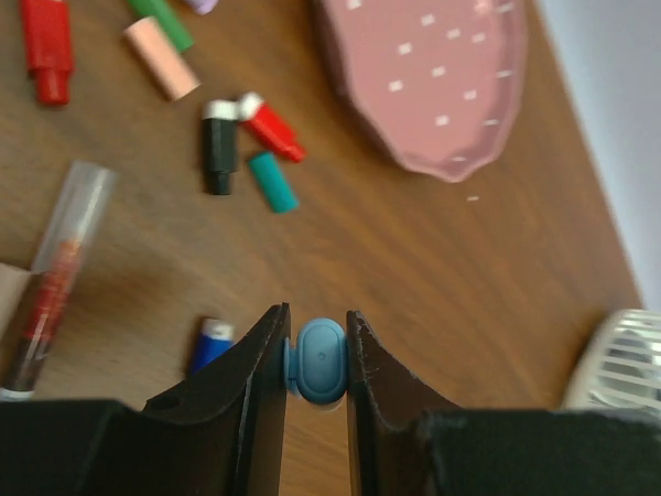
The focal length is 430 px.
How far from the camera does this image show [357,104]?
22.3 cm

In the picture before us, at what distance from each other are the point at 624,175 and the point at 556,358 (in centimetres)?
25.6

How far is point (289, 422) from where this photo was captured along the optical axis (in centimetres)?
23.7

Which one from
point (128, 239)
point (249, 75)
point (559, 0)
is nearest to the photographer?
point (128, 239)

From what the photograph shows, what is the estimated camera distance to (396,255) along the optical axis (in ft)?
0.931

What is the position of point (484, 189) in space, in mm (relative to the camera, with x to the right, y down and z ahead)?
(126, -48, 348)

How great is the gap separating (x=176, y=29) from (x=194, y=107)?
0.103 feet

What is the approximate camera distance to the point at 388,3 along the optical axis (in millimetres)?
248

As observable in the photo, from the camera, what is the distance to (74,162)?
0.158 meters

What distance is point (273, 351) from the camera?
0.107 meters

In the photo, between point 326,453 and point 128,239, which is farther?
point 326,453

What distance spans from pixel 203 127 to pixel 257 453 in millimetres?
150

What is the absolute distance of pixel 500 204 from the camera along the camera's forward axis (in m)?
0.368

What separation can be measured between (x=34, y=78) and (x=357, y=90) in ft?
0.452

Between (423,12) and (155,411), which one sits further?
(423,12)

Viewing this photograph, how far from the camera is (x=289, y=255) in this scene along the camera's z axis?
228 millimetres

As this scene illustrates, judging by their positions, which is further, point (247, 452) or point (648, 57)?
point (648, 57)

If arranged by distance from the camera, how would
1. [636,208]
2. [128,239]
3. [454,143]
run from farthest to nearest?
1. [636,208]
2. [454,143]
3. [128,239]

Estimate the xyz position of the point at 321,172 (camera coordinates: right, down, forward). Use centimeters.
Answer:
(-0.5, -4.2, 23.8)

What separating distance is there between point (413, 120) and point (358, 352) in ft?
0.672

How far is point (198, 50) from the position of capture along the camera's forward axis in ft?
0.620

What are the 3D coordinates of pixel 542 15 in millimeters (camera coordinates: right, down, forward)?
(200, -219, 395)

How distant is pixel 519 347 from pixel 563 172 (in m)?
0.193
